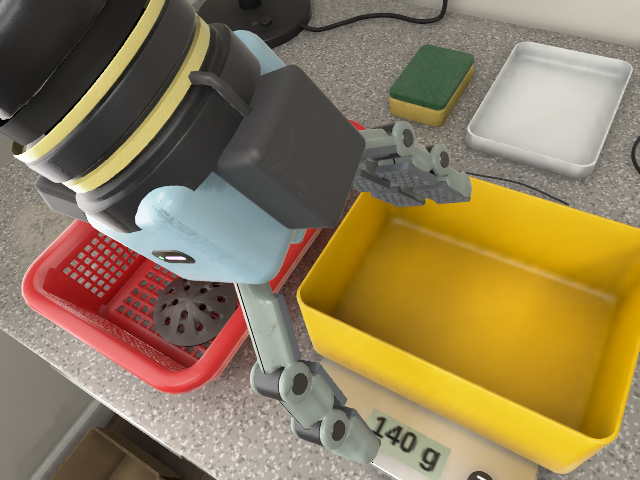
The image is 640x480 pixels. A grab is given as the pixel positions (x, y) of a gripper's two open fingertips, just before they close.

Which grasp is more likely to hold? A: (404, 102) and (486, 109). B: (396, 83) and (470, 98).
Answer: B

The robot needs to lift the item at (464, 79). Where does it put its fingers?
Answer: [[388, 94], [452, 122]]

